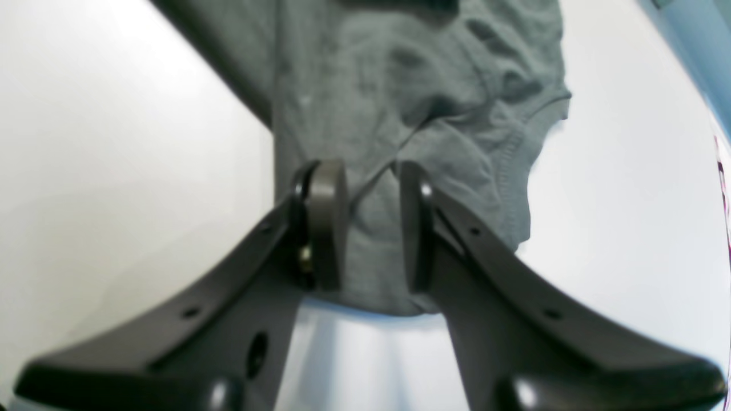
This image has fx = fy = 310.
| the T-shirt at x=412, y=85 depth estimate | 17.1 centimeters. |
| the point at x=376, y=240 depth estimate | 14.8 centimeters. |
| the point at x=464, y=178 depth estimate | 18.4 centimeters. |
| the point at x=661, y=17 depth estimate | 51.5 centimeters. |
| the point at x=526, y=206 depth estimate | 20.9 centimeters. |
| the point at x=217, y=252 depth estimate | 12.0 centimeters. |
